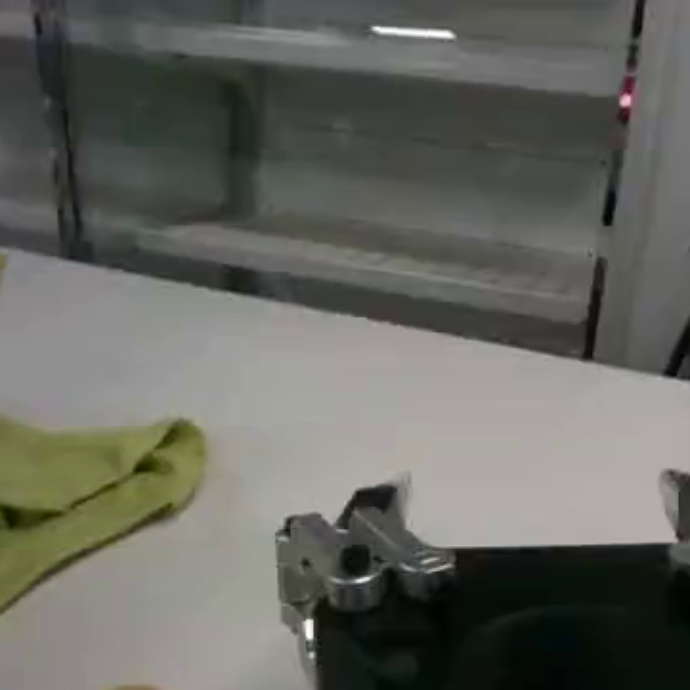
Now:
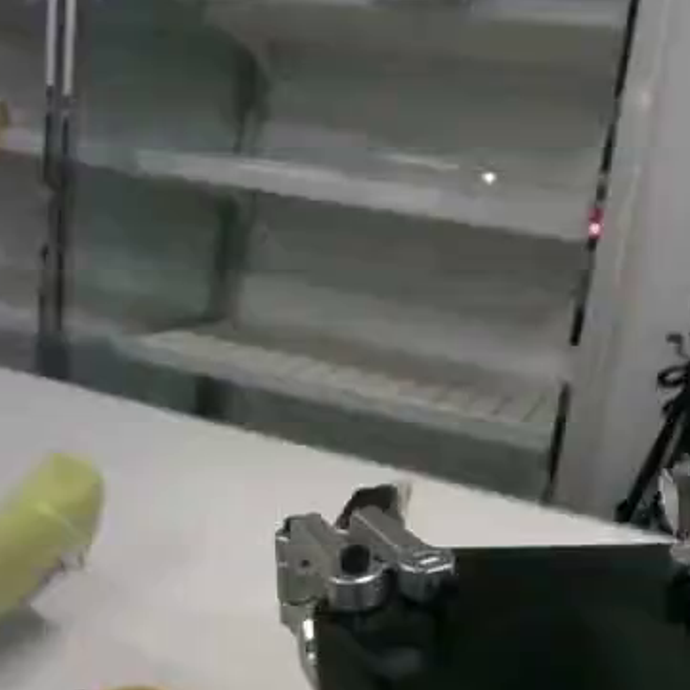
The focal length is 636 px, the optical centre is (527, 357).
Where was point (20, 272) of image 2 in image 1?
[31, 172]
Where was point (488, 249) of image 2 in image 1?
[511, 119]
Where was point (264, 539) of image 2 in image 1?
[311, 400]
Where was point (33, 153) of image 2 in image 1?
[25, 38]
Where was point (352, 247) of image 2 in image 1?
[369, 126]
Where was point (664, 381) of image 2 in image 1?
out of view
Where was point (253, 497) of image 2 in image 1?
[295, 363]
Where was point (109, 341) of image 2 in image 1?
[133, 235]
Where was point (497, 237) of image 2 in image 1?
[521, 106]
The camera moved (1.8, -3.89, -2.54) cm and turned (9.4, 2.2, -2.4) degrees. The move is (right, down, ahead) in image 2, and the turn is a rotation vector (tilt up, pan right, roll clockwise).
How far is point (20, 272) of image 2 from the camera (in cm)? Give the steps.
Match in image 1: (31, 172)
Lens distortion: too large to triangulate
Depth by eye ≈ 163.4 cm
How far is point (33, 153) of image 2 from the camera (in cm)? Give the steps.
Match in image 1: (25, 38)
Lens distortion: too large to triangulate
Depth by eye ≈ 126.7 cm
